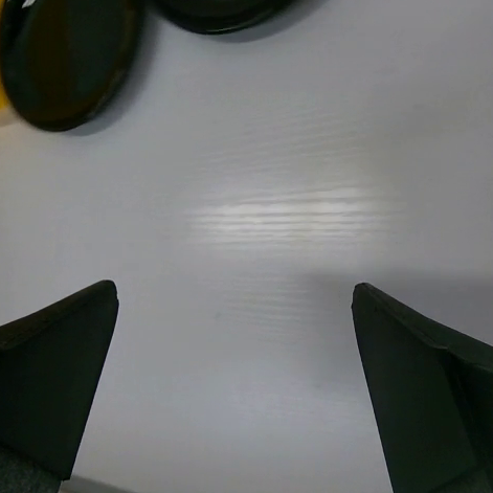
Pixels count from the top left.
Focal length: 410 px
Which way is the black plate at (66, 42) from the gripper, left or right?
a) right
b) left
b
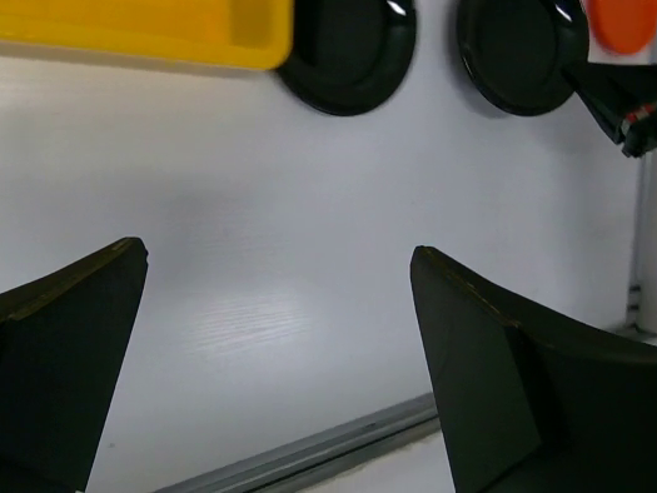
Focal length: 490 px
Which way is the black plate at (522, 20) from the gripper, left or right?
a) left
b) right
b
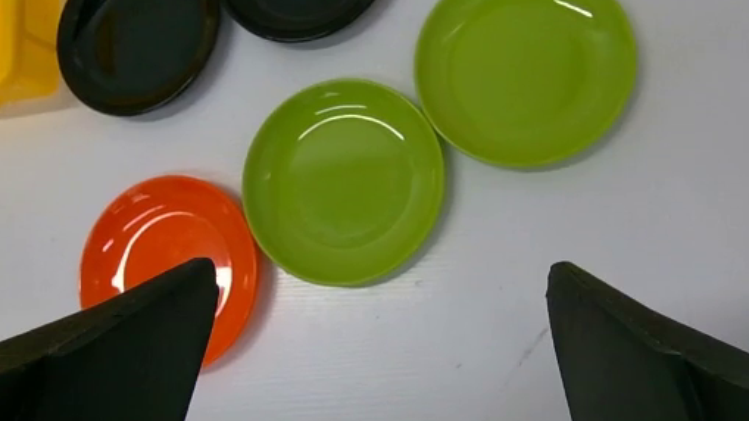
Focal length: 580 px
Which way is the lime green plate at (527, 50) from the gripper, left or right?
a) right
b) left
a
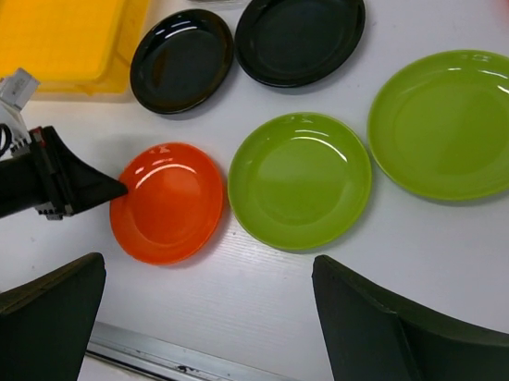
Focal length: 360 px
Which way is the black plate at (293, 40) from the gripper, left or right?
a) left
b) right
b
